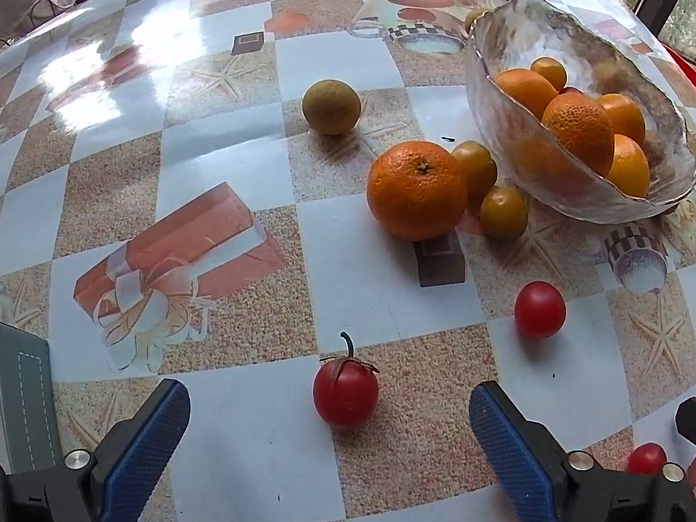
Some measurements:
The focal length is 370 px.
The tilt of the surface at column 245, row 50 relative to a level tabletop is 0 deg.
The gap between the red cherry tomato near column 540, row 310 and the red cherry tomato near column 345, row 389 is 0.06 m.
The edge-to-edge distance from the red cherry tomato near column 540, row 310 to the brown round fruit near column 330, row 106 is 0.10 m.
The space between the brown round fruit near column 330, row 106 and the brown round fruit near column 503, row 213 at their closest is 0.07 m.
